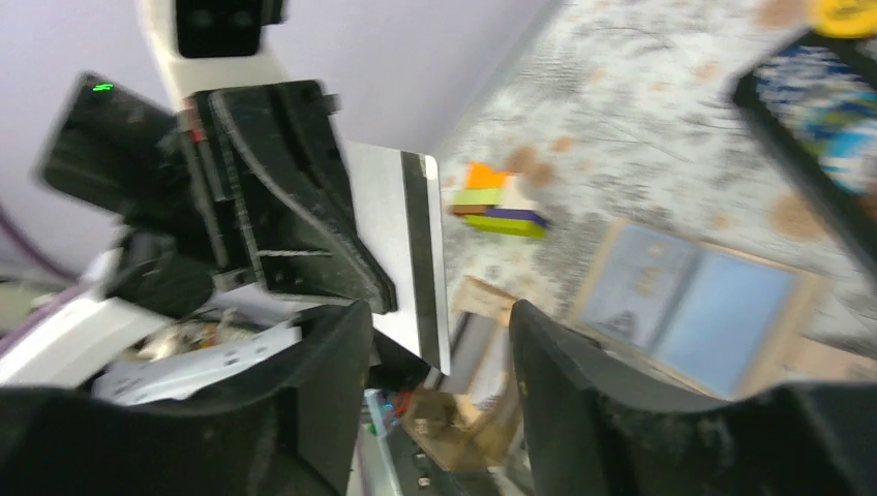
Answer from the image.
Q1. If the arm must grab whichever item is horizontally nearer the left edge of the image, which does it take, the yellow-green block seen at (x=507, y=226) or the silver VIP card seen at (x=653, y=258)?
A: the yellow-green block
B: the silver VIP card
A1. A

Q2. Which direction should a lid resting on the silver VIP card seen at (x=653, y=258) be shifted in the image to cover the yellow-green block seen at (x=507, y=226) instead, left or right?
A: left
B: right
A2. A

